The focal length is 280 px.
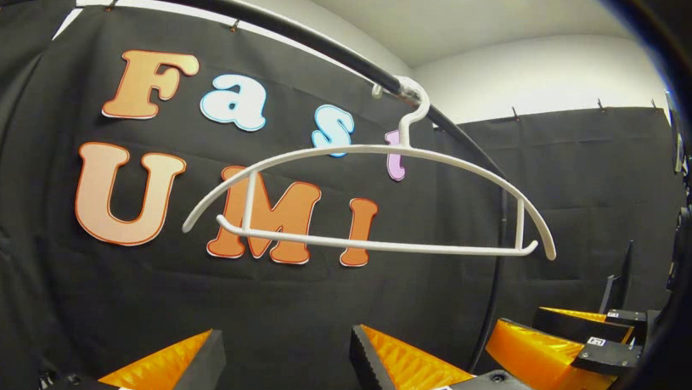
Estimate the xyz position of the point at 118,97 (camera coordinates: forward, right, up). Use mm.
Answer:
(535, -633, 348)

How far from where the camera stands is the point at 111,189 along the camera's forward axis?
51.9 centimetres

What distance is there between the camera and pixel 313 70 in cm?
94.6

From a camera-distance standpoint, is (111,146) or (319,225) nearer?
(111,146)

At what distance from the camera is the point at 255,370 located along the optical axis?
26.72 inches

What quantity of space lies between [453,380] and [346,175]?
2.795 feet

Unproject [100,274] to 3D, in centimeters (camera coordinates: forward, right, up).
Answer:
(47.6, -64.6, -24.3)

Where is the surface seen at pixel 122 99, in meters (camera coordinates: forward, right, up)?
(0.545, -0.621, 0.338)

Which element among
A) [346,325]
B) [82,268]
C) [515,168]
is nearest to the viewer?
[82,268]

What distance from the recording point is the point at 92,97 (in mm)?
480

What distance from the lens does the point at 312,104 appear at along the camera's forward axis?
0.922 meters

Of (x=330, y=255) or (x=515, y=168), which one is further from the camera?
(x=515, y=168)

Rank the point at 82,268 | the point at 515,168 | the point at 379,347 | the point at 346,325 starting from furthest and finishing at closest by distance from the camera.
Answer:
the point at 515,168 → the point at 346,325 → the point at 82,268 → the point at 379,347

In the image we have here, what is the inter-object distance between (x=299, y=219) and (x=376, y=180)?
32.7 cm

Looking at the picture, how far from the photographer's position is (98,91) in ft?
1.619

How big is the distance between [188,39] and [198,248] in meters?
0.816

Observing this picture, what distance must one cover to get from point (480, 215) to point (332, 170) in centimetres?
67.4

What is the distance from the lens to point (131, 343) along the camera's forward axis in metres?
0.491

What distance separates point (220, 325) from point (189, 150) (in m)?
0.600

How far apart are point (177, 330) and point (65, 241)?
0.444m

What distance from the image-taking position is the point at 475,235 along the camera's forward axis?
3.453ft

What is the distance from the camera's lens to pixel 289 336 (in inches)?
29.14

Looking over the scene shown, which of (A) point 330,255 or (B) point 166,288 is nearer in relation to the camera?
(B) point 166,288
